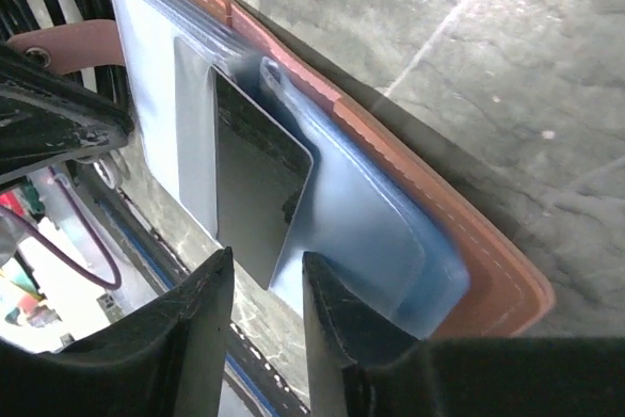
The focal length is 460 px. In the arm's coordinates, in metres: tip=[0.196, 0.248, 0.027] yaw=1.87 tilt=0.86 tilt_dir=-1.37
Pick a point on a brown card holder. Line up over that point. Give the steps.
Brown card holder: pixel (510, 299)
Where the gripper would land: (279, 251)
Gap right in the image ≈ 0.064 m
Gap up in the image ≈ 0.039 m (measured in the arm's xy plane; from this camera angle, the point appears below the landing spot)
Image right, in the arm's axes = (cos(yaw), sin(yaw)) = (cos(1.87), sin(1.87)) = (-0.295, 0.956)
Image up, in the arm's axes = (-sin(yaw), cos(yaw)) = (-0.956, -0.295)
Move = gap right · image right + gap up · image up = 0.064 · (-0.295, 0.956) + 0.039 · (-0.956, -0.295) = (-0.056, 0.050) m
Goal = tip + move = (0.196, 0.248) + (-0.056, 0.050) = (0.140, 0.298) m
Length of the move = √((-0.056)² + 0.050²) = 0.075 m
Already lined up (within 0.02 m)? 0.075 ≥ 0.02, so no
